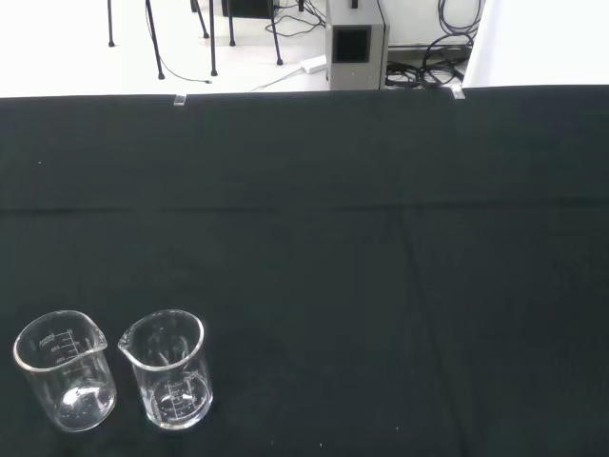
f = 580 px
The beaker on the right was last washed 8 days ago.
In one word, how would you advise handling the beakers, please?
Gently
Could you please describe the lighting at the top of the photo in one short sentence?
The top of the photo is very bright and looks overexposed in places.
Give the depth of pixel 523,59 relative to the camera. Reply in plain English.
The estimated depth of pixel 523,59 from the camera is 1703 millimeters.
What depth would a depth sensor at the camera report for the point near 354,43? Reply in plain English.
The scene depth at the point near 354,43 is 2288 millimeters.
Range to pixel 360,391? Reply in plain English.
Pixel 360,391 sits 578 millimeters from the camera.
Can you see whether pixel 472,24 or pixel 22,414 is farther from the camera? Reply in plain English.
Between pixel 472,24 and pixel 22,414, the more distant from the lens is pixel 472,24.
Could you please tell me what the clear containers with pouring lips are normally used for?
Holding, mixing and pouring liquids
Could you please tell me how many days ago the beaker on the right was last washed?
The beaker on the right was last washed 8 days ago.
